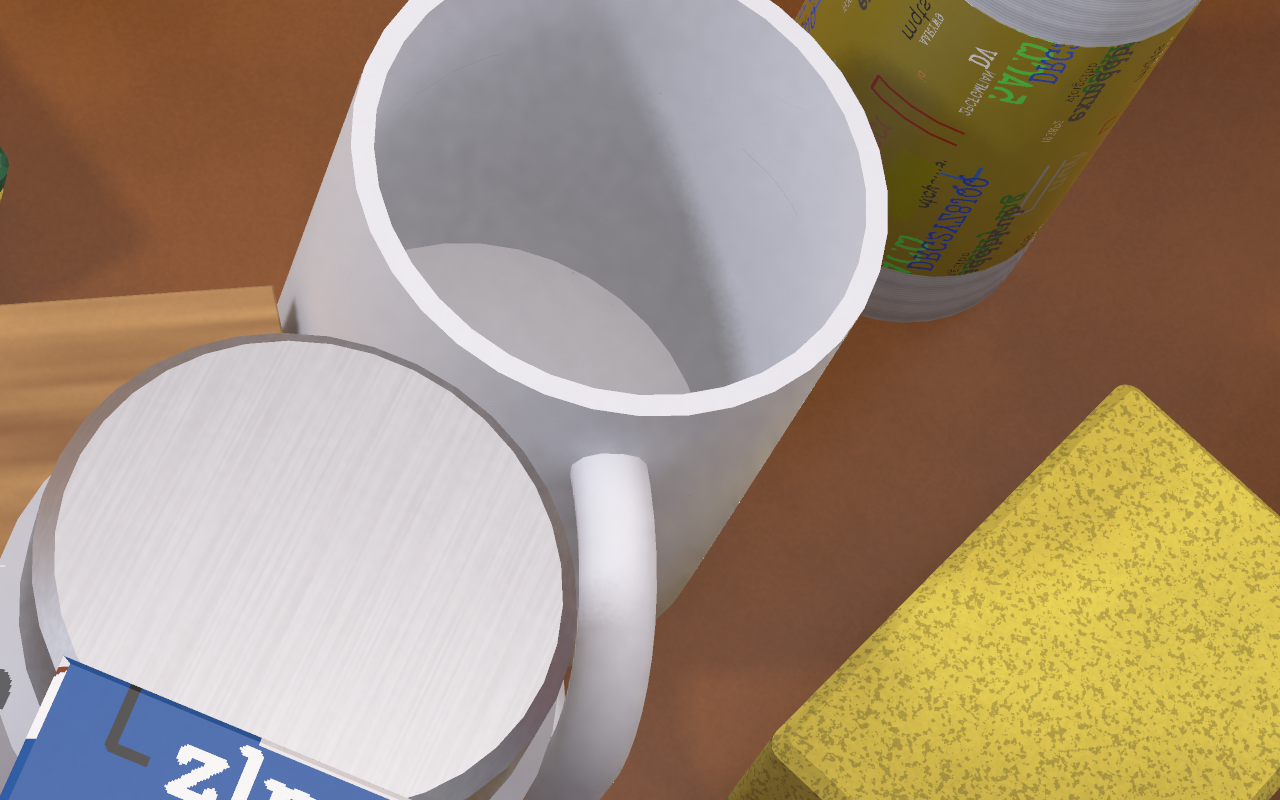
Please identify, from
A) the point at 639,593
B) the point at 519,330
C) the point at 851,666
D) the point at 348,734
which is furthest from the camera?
the point at 519,330

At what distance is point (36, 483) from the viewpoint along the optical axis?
497 mm

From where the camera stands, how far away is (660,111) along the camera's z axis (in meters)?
0.542

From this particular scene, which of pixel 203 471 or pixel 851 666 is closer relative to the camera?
pixel 203 471

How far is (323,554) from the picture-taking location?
15.54 inches

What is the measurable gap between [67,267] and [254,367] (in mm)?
169

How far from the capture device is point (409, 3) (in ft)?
1.646

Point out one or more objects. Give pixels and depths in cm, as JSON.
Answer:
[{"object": "mug", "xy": [604, 270], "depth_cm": 57.9}]

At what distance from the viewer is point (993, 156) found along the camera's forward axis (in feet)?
1.820

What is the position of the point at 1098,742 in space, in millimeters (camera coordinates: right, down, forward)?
(64, 48, 536)

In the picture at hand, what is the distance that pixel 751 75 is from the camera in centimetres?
52.5

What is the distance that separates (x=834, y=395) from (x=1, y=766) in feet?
0.697

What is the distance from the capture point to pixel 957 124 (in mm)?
549

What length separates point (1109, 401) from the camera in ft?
1.850

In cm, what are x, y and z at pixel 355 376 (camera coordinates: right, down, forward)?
(-3.0, -0.2, 40.5)

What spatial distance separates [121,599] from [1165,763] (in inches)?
7.80

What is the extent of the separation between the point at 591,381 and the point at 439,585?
0.590ft

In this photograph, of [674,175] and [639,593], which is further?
[674,175]
